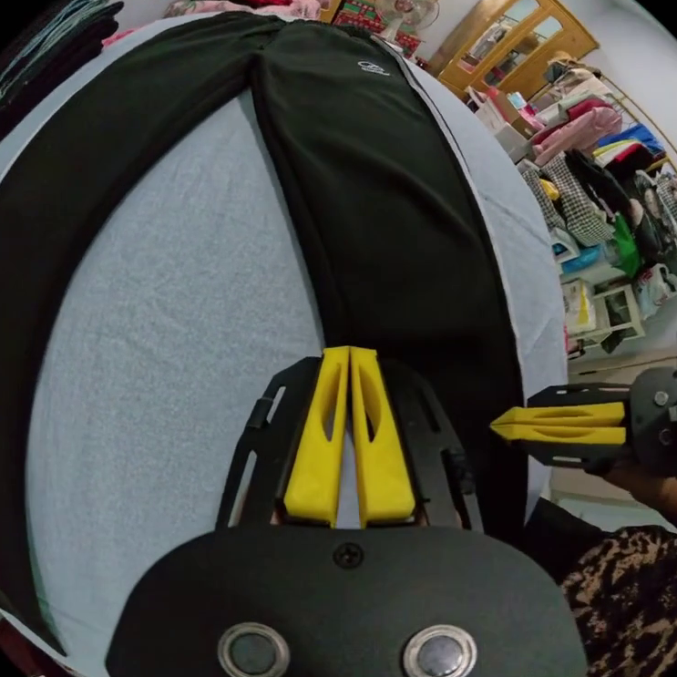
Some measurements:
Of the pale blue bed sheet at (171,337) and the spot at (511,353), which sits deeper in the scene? My answer is the spot at (511,353).
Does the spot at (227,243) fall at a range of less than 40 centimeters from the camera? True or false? true
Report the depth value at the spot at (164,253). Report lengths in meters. Maybe 0.181 meters.
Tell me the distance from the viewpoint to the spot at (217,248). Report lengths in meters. Close to 0.197 meters.
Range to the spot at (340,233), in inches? Approximately 8.5 inches.
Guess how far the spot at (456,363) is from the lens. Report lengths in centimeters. I'd estimate 23.7 centimeters.
